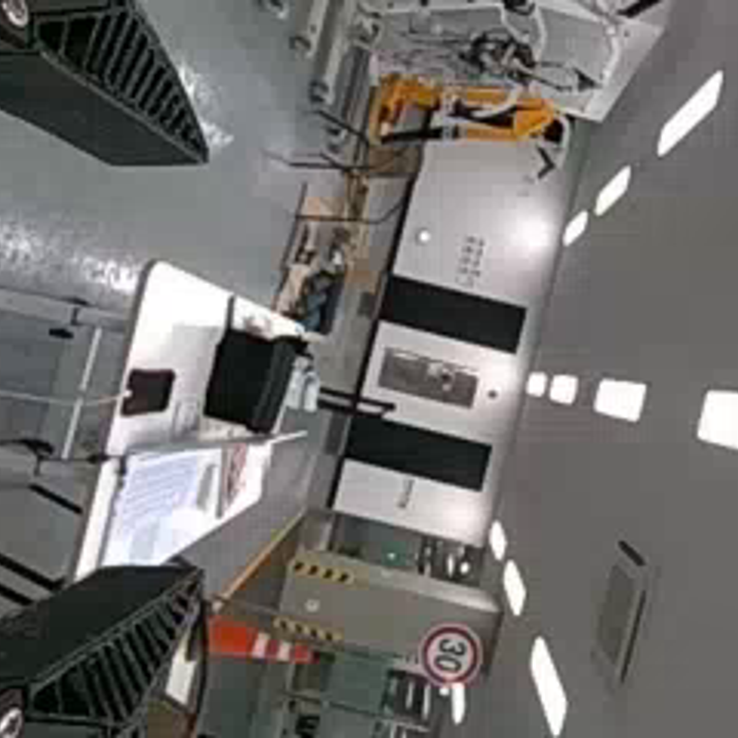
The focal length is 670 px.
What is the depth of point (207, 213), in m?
3.007
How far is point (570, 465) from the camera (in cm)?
620.8
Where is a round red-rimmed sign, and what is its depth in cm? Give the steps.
Location: (453, 644)
Edge pixels: (422, 654), (481, 654)
Span in pixels = 481 - 422 = 59 px
Physical span ~ 45.7 cm
Depth = focal length * physical span / span in pixels = 670 * 45.7 / 59 = 519.0 cm
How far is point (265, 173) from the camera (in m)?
3.658
